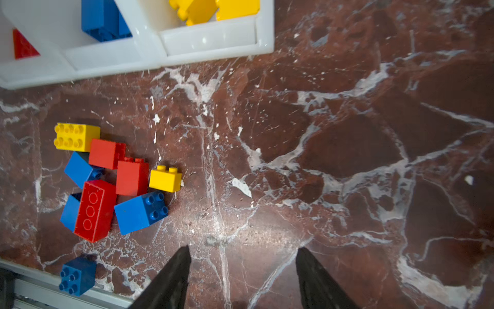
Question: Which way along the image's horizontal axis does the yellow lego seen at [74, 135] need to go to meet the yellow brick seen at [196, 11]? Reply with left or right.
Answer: right

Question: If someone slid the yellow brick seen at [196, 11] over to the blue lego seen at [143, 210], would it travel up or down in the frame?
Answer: down

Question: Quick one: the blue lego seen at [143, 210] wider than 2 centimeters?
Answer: yes

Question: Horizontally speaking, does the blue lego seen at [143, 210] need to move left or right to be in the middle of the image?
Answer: right

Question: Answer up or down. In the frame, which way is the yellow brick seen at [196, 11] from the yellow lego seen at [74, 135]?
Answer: up

